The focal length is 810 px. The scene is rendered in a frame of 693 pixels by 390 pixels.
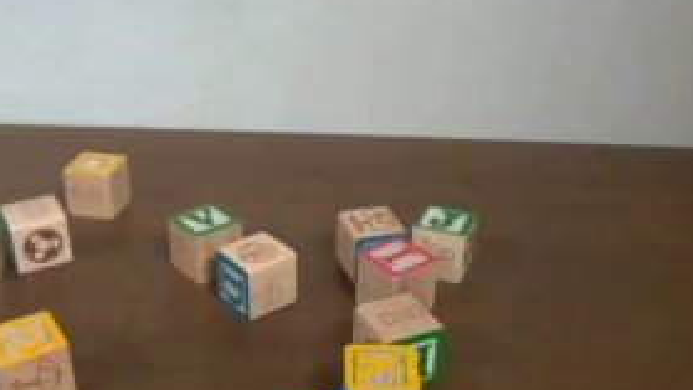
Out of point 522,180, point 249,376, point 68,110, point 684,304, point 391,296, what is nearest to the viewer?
point 249,376

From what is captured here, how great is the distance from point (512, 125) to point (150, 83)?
0.28 m

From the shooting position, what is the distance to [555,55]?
0.60 metres

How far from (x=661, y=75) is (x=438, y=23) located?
0.563 ft

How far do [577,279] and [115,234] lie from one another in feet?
0.90

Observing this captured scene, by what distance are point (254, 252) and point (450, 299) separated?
0.360 ft

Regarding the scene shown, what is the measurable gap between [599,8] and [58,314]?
423 millimetres

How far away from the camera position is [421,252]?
0.42 meters

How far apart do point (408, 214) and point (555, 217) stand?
95mm

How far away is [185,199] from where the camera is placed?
20.81 inches

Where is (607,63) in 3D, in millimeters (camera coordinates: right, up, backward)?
(191, 96, -607)

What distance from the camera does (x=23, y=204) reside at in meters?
0.45

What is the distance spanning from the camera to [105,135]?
620 mm

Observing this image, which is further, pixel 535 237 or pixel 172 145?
pixel 172 145

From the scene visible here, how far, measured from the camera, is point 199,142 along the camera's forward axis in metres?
0.61

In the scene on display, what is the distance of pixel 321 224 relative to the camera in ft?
1.67

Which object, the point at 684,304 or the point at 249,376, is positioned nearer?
the point at 249,376

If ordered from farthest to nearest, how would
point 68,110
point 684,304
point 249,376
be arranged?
point 68,110
point 684,304
point 249,376

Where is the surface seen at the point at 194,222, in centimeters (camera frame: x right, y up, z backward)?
(-8.4, -1.5, -44.2)

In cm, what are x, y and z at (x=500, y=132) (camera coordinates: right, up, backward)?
(11.8, 4.7, -63.3)

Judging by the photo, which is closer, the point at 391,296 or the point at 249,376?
the point at 249,376

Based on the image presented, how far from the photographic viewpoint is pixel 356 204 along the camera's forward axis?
0.53 m

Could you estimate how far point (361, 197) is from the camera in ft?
1.78
